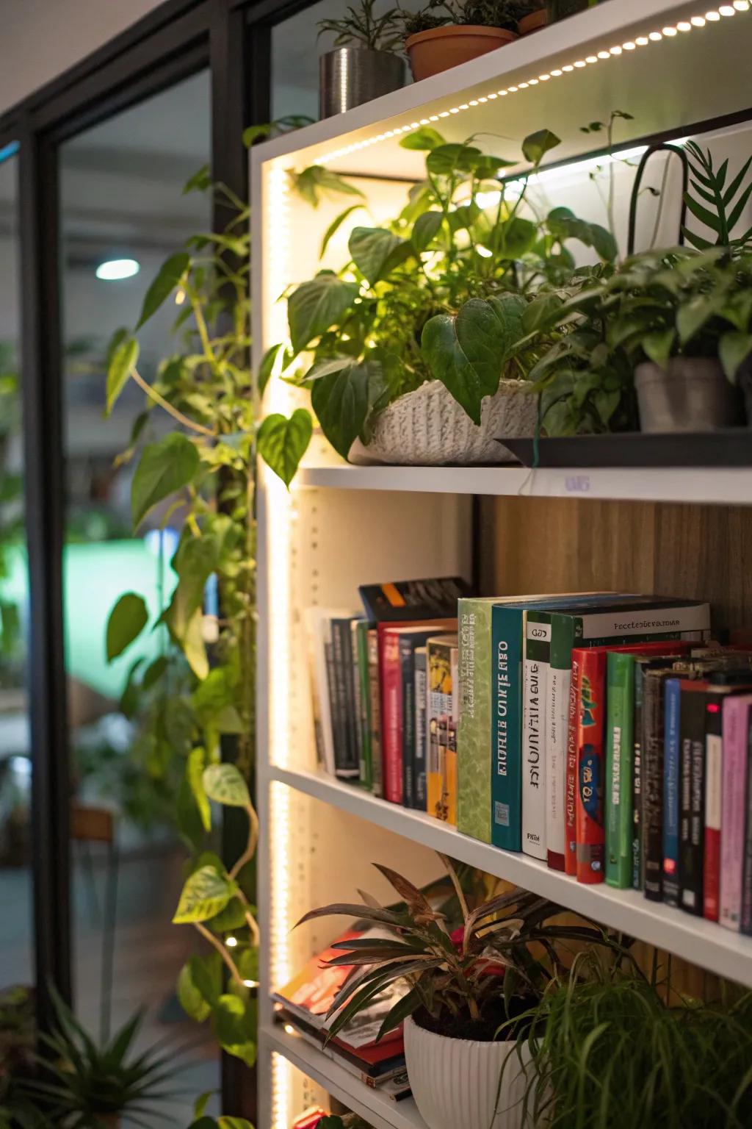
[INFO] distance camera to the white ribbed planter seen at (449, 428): 1.830 m.
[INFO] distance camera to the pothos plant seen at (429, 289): 1.936 m.
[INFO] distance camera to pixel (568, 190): 2.036 m.
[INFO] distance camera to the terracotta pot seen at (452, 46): 1.850 m.
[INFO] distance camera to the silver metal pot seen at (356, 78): 1.993 m.
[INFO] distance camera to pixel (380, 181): 2.094 m.
